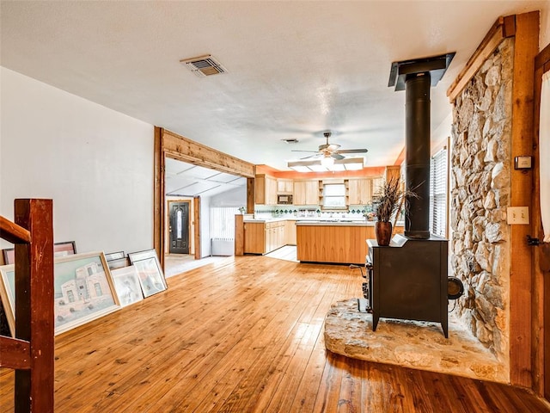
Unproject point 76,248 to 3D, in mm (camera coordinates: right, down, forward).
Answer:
(-2230, 467, 3215)

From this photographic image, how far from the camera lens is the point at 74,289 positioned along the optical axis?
306cm

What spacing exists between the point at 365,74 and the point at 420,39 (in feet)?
1.98

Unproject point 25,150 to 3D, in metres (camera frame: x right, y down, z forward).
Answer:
(-2.38, -0.54, 2.73)

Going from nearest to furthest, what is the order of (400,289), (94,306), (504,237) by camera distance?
(504,237), (400,289), (94,306)

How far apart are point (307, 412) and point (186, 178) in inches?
250

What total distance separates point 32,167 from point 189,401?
8.62ft

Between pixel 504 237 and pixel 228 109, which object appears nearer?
pixel 504 237

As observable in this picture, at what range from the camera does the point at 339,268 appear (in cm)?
571

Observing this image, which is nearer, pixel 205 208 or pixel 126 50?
pixel 126 50

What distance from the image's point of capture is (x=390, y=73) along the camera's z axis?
2.65 m

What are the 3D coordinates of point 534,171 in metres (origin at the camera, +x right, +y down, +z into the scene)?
(1.66, -0.22, 1.84)

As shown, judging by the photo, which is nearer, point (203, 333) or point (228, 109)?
point (203, 333)

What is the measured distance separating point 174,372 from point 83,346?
1.02 m

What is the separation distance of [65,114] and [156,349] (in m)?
2.61

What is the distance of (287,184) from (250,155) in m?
2.85

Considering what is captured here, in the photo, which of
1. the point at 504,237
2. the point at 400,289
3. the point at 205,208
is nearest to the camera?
the point at 504,237

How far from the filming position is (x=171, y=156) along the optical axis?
4734mm

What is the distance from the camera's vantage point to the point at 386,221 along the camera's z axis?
2.52m

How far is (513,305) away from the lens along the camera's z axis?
1901mm

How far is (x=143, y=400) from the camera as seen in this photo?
1823mm

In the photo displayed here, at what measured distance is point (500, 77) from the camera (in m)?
1.99

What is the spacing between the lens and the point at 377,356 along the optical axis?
88.6 inches
